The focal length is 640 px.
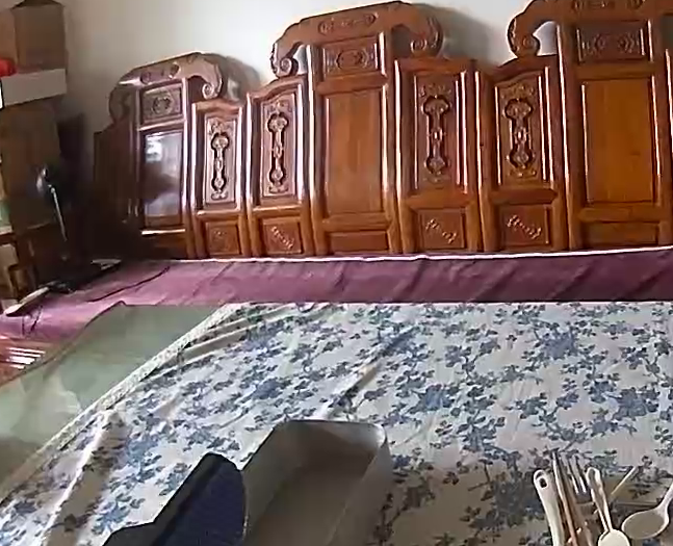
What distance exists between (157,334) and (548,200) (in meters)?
0.97

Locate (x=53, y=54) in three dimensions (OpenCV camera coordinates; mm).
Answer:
(-1131, -811, 2202)

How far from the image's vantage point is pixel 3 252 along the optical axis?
1.87 meters

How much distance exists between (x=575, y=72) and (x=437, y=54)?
368 millimetres

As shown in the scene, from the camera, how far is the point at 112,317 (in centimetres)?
124.1

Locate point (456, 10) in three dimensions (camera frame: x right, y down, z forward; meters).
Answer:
(0.290, -0.700, 1.590)

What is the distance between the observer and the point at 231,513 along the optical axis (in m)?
0.12

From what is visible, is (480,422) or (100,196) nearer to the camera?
(480,422)

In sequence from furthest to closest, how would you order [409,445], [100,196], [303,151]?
[100,196], [303,151], [409,445]

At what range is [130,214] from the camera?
2157mm

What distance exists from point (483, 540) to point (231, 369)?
1.661 ft

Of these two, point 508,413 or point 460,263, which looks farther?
point 460,263

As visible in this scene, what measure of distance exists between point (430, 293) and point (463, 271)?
0.449 ft

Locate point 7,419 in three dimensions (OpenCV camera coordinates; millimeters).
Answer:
(-520, 213, 879)

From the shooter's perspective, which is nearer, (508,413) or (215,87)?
(508,413)

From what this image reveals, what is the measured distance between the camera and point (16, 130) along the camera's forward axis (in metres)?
2.01

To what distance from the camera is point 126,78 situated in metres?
2.10

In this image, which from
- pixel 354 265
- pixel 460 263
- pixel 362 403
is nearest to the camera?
pixel 362 403

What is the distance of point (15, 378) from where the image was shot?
1020 millimetres

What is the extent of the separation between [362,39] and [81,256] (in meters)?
1.17

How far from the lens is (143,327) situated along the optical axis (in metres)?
1.15

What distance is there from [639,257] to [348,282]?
0.68m

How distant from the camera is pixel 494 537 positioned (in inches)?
19.30
